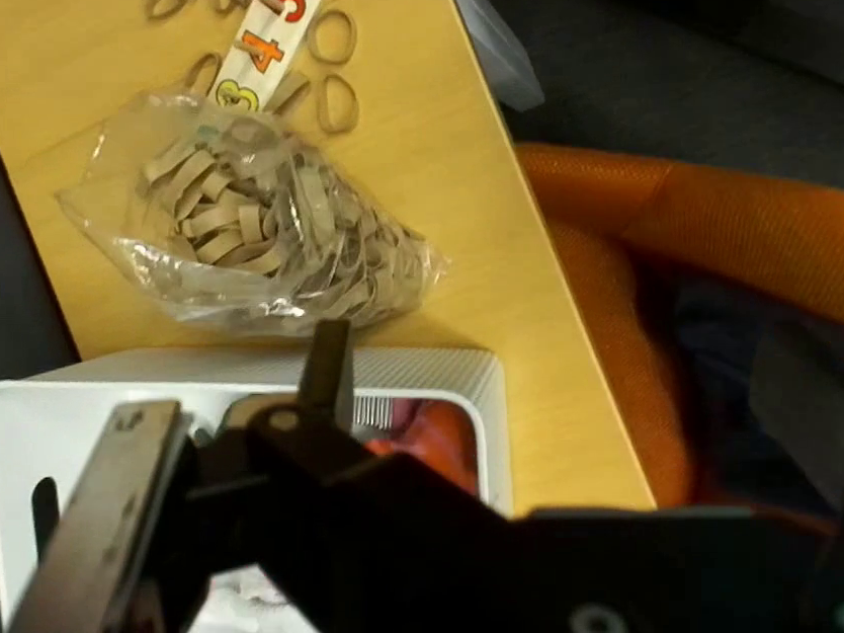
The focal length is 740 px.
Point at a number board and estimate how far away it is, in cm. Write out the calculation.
Pixel: (270, 34)
Edges: (239, 30), (295, 56)
Apparent span = √((295 − 239)² + (56 − 30)²) = 62 px
Real span ≈ 5.5 cm
Distance from the camera = focal length × real span / apparent span = 740 × 5.5 / 62 = 65.6 cm
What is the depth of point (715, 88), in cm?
126.0
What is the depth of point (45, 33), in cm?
69.4
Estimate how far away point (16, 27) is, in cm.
70.2
